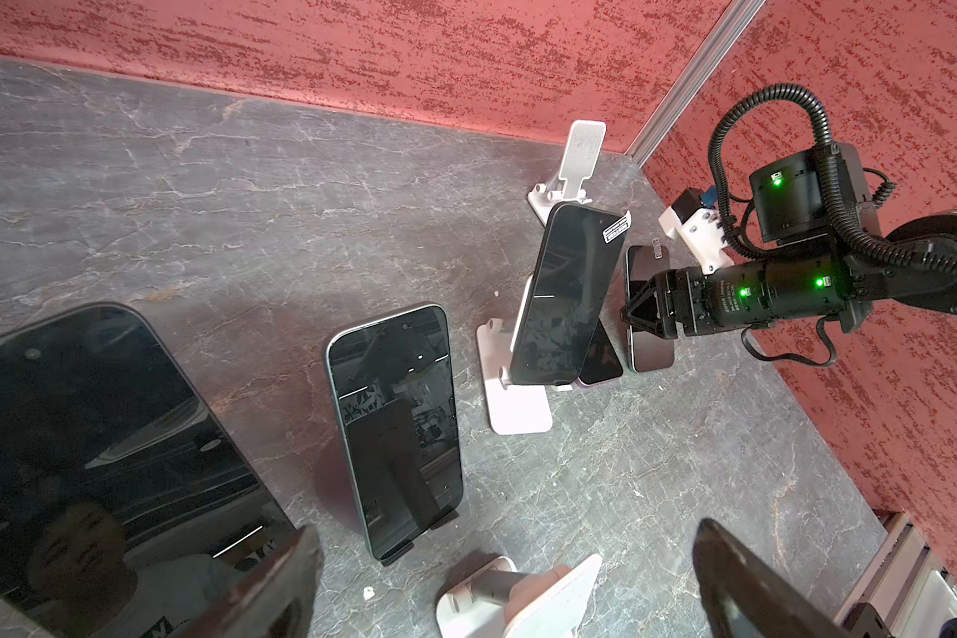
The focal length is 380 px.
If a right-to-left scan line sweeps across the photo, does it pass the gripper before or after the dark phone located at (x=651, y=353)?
After.
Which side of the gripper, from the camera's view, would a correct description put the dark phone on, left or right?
Right.
